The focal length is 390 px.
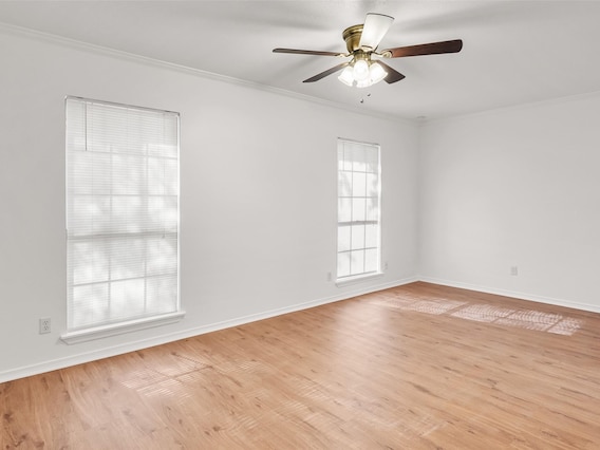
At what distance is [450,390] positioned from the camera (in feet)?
9.08

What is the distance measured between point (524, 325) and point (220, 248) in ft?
11.1

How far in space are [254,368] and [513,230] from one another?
4.20m

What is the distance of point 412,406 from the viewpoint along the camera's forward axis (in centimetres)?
255

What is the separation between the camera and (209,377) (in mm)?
2948

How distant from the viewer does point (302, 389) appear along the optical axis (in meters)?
2.77

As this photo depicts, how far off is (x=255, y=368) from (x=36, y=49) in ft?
9.89

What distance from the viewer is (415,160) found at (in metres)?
6.44

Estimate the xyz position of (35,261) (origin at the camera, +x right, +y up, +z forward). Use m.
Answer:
(-2.06, -0.28, 3.00)

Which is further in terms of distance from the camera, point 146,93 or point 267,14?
point 146,93

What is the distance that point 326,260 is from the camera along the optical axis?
5074mm

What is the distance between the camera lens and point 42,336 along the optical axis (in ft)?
9.95

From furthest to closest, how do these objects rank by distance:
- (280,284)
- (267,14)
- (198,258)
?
(280,284) > (198,258) > (267,14)

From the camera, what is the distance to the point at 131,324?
344 centimetres

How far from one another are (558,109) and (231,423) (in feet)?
17.2

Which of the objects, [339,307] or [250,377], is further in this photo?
[339,307]

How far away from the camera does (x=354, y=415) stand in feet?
7.97

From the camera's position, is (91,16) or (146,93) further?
(146,93)

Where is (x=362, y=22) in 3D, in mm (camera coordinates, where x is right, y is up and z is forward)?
(442, 1423, 2740)

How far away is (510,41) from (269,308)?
11.3 feet

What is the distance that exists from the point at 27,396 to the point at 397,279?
4.94 meters

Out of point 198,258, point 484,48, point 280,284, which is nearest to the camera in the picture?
point 484,48

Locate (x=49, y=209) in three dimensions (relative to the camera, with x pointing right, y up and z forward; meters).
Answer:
(-1.99, 0.12, 3.05)
